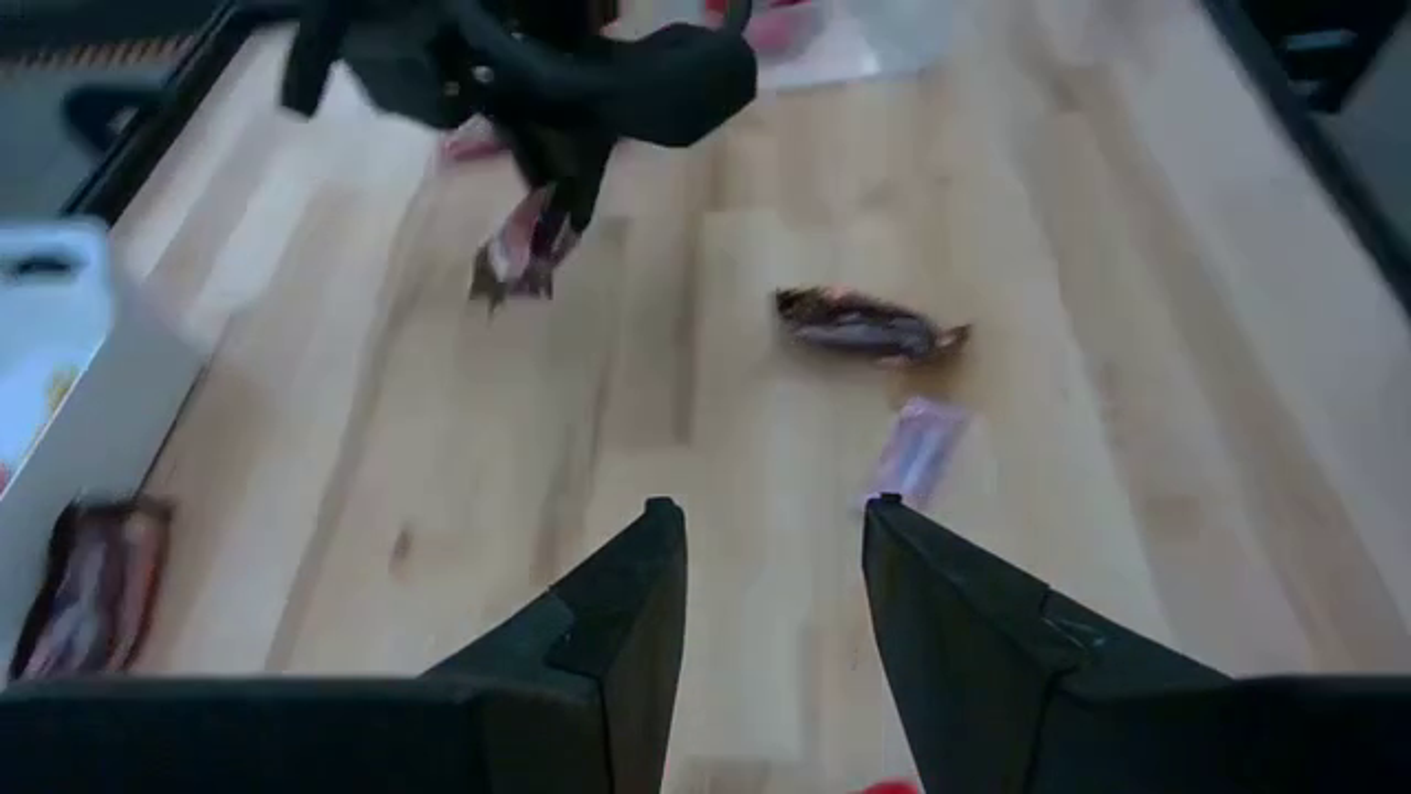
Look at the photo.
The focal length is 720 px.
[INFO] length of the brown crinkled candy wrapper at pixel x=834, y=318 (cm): 8.5
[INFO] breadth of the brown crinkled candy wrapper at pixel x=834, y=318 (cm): 2.6
